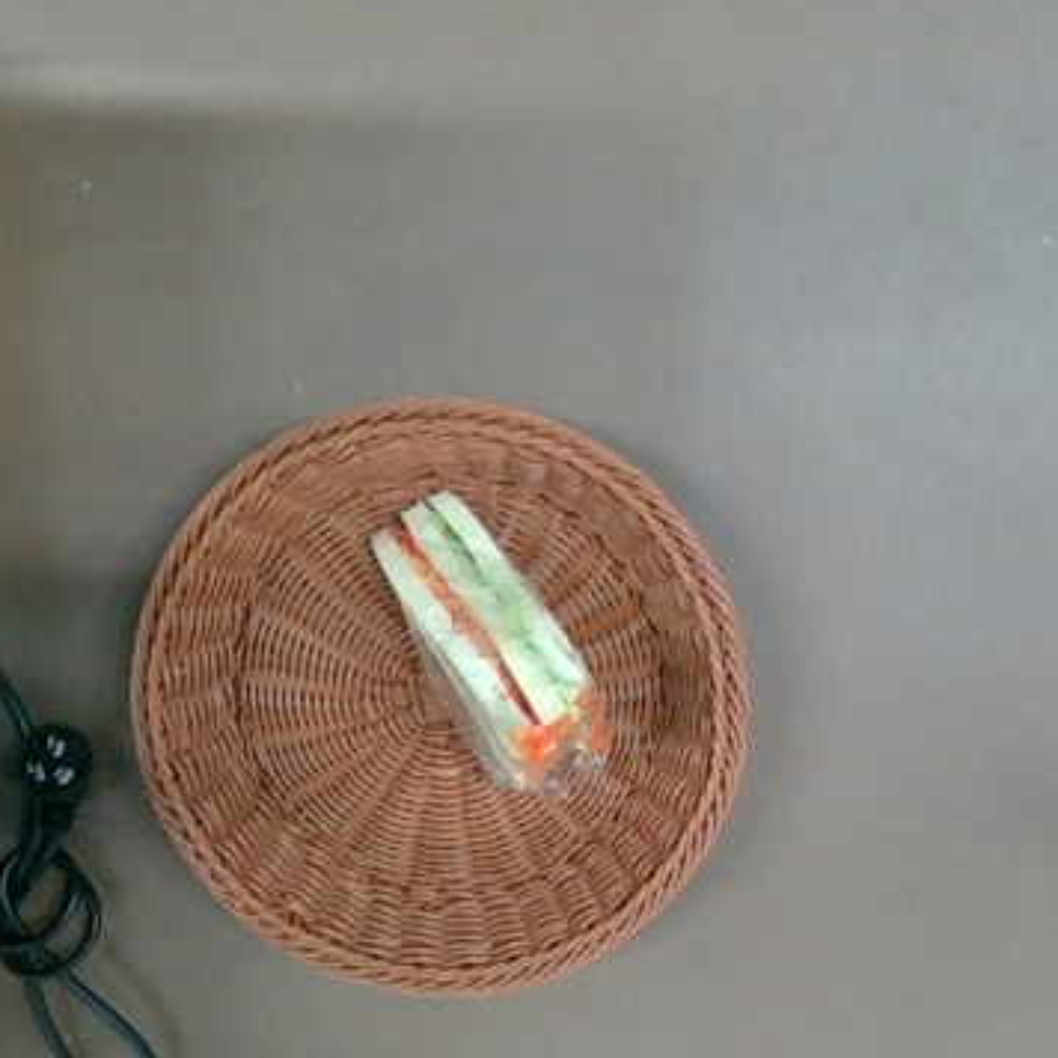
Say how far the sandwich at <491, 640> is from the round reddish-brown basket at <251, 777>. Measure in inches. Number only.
7
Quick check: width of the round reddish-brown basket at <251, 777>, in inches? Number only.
12
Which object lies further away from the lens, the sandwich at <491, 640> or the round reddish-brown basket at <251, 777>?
round reddish-brown basket
